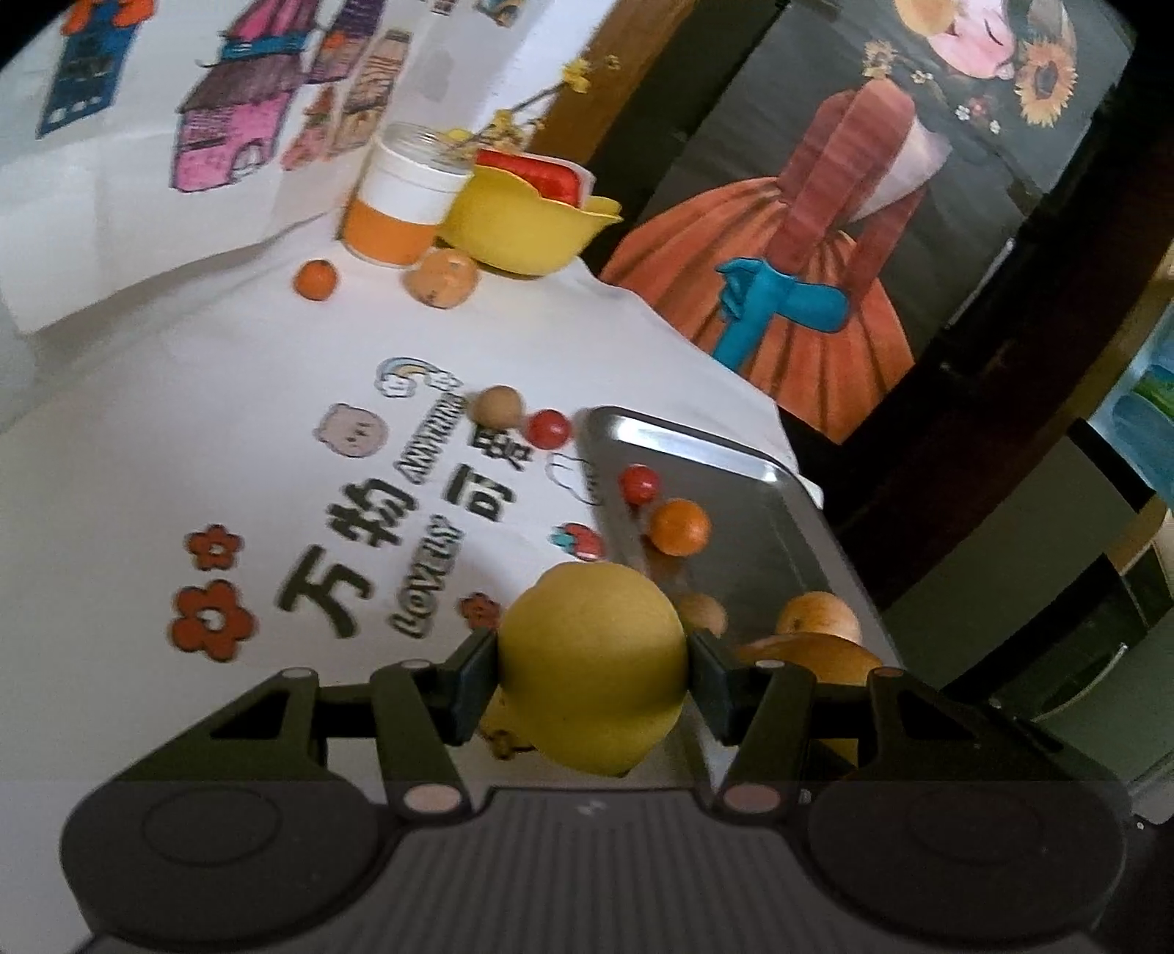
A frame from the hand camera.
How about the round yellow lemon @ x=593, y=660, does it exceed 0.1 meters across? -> No
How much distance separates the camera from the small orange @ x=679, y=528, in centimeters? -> The depth is 28.9 centimeters.
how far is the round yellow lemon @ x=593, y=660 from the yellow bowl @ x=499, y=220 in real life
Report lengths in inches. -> 16.3 inches
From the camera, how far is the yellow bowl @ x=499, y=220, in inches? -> I'd estimate 16.5 inches.
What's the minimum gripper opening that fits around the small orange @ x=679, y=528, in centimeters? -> It's about 3.4 centimeters across.
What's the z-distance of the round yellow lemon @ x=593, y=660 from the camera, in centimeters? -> Approximately 13.1 centimeters.
